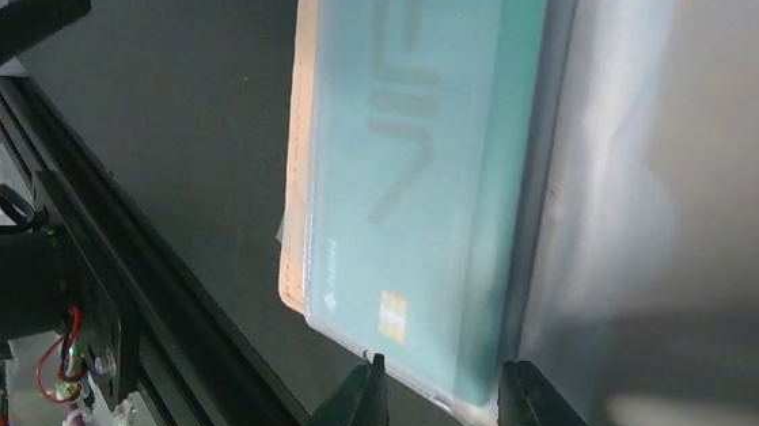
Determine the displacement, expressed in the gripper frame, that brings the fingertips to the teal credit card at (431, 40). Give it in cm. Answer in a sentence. Getting the fingertips onto the teal credit card requires moving 0.3 centimetres left, 5.5 centimetres up and 4.0 centimetres forward.
